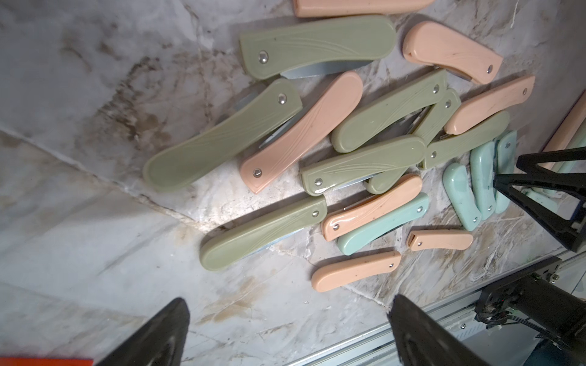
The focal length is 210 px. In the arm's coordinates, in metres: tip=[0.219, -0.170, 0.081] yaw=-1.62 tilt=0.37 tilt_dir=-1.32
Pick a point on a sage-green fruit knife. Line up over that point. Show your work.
Sage-green fruit knife: pixel (251, 237)
Where the gripper would land: (260, 236)
Error right in the picture ≈ -0.007 m
Error up in the picture ≈ 0.001 m
Picture right, in the arm's axes = (cos(yaw), sin(yaw)) = (cos(-1.62), sin(-1.62)) = (-0.049, -0.999)
Picture up, in the arm's axes = (-sin(yaw), cos(yaw)) = (0.999, -0.049)
Move = error right · picture right + error up · picture up = -0.007 · (-0.049, -0.999) + 0.001 · (0.999, -0.049) = (0.001, 0.007) m
Goal = tip + move = (0.219, -0.170) + (0.001, 0.007) = (0.220, -0.163) m
Distance to move = √(0.001² + 0.007²) = 0.007 m
Lined up before moving (within 0.02 m)? 0.007 < 0.02, so yes
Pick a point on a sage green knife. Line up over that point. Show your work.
Sage green knife: pixel (188, 160)
Where the gripper would land: (260, 236)
Error right in the picture ≈ -0.039 m
Error up in the picture ≈ 0.055 m
Picture right, in the arm's axes = (cos(yaw), sin(yaw)) = (cos(-1.62), sin(-1.62)) = (-0.049, -0.999)
Picture up, in the arm's axes = (-sin(yaw), cos(yaw)) = (0.999, -0.049)
Move = error right · picture right + error up · picture up = -0.039 · (-0.049, -0.999) + 0.055 · (0.999, -0.049) = (0.057, 0.036) m
Goal = tip + move = (0.219, -0.170) + (0.057, 0.036) = (0.276, -0.134) m
Distance to move = √(0.057² + 0.036²) = 0.067 m
Lined up before moving (within 0.02 m)? 0.067 ≥ 0.02, so no
